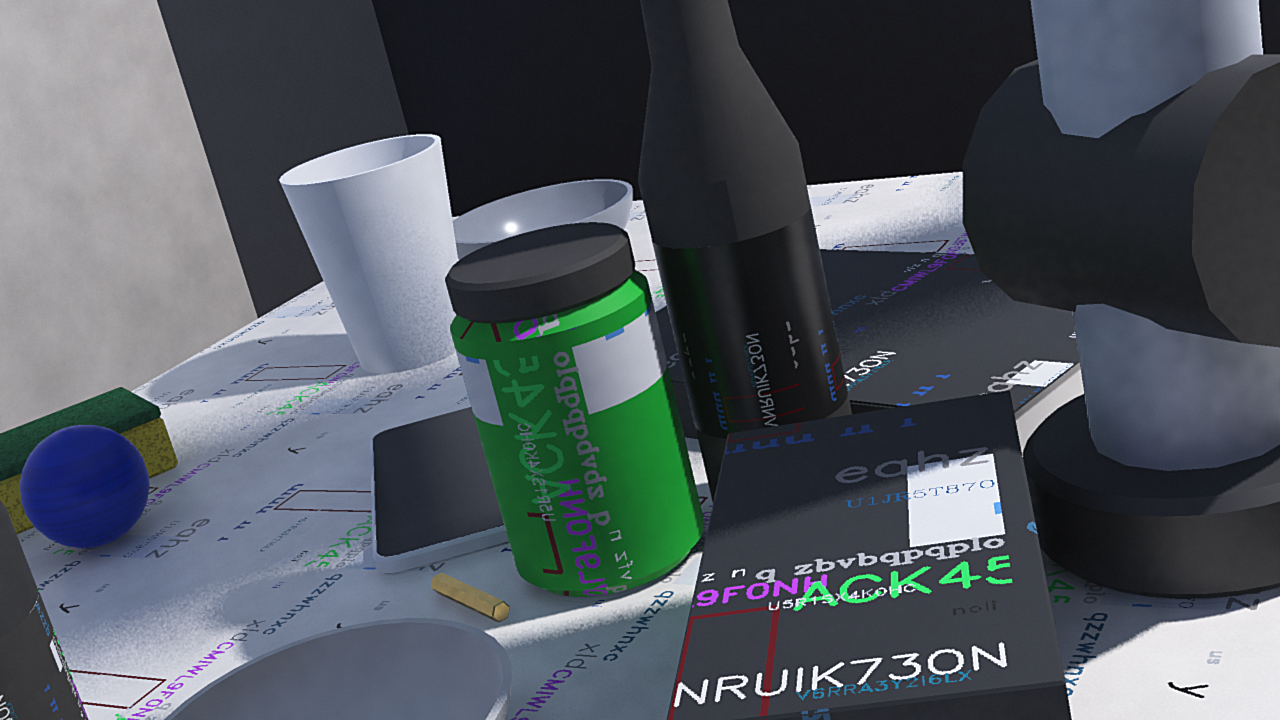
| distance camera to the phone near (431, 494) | 71.5cm |
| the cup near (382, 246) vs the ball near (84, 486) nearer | the ball |
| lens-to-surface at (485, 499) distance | 69.6cm |
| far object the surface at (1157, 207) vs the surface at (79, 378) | the surface at (79, 378) |
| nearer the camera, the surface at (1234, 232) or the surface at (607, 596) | the surface at (1234, 232) |
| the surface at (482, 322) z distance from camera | 57.9cm |
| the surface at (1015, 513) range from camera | 45.7cm |
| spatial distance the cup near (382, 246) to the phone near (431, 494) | 21.1cm |
